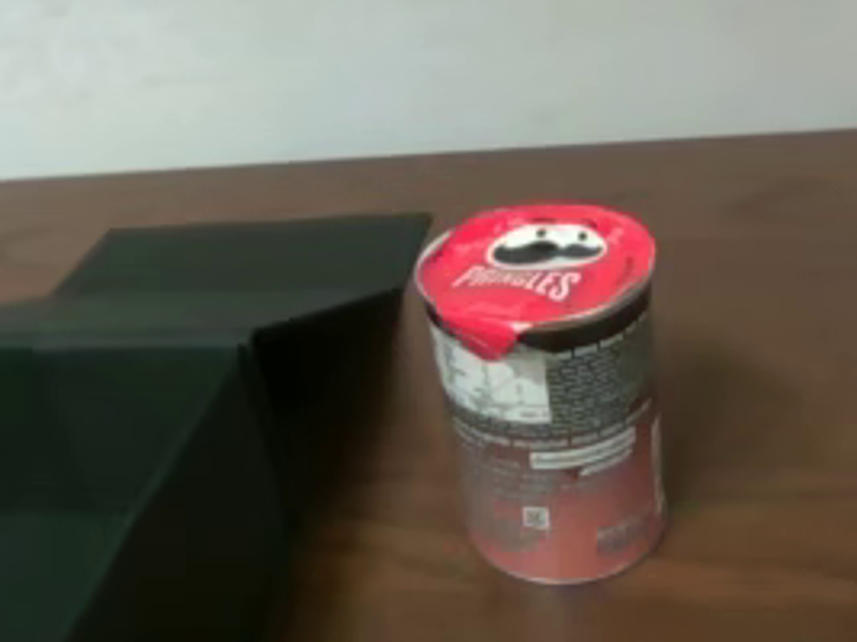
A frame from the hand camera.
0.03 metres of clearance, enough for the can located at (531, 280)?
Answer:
No.
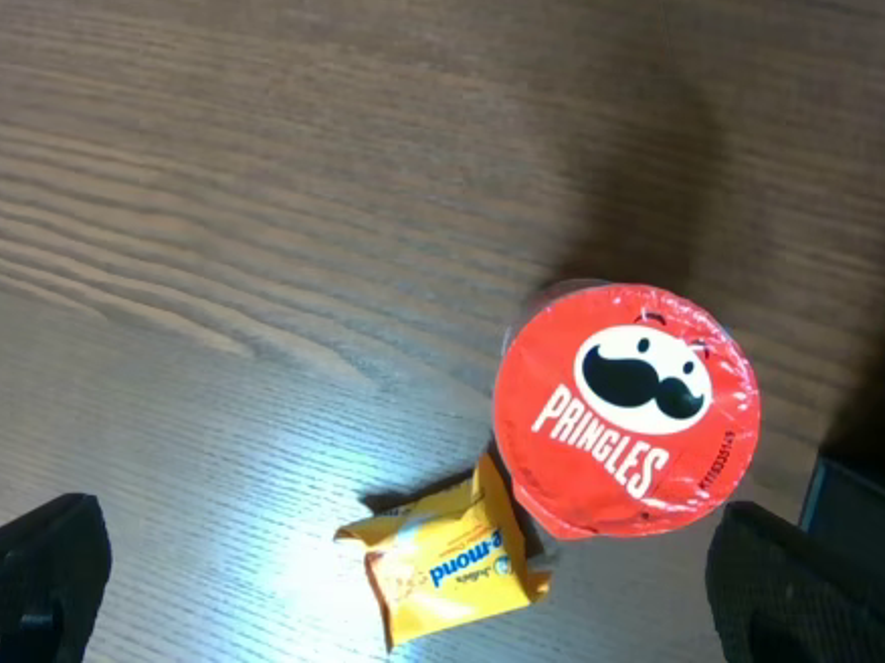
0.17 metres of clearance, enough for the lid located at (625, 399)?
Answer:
Yes.
